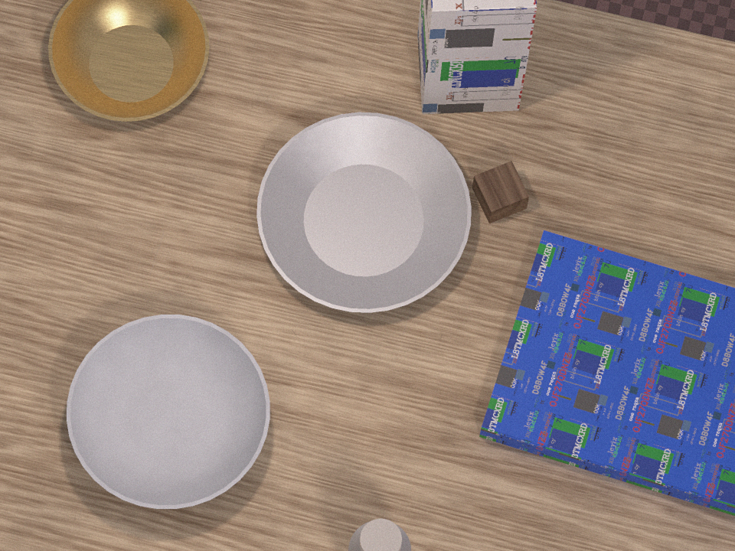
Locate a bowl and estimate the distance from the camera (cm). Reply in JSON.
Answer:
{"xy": [129, 55], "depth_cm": 224.4}

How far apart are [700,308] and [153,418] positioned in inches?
16.84

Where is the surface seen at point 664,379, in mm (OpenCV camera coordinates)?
(226, 80, 2140)

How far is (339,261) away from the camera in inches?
86.15

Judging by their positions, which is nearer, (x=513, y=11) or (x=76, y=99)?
(x=513, y=11)

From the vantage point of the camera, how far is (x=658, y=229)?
86.87 inches

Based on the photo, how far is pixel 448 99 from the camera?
7.245 feet

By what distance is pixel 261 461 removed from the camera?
213.7 centimetres

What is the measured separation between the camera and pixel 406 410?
7.063 feet

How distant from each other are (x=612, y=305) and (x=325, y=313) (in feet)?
0.728

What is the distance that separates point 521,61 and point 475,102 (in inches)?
3.23

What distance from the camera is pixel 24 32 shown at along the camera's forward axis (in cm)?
225.3

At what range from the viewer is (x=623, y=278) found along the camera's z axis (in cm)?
216.7

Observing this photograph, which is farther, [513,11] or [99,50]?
[99,50]

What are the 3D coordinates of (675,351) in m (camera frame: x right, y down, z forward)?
(0.236, 0.058, 2.148)

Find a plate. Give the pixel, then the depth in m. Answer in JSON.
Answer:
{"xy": [364, 212], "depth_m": 2.202}

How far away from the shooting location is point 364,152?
2.215m

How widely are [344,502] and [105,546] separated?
7.22 inches
